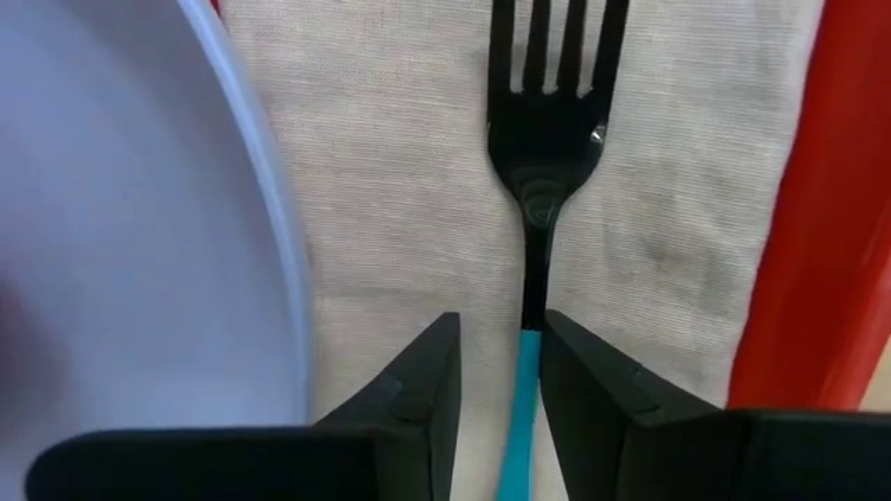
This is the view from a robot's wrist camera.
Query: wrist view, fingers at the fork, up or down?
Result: up
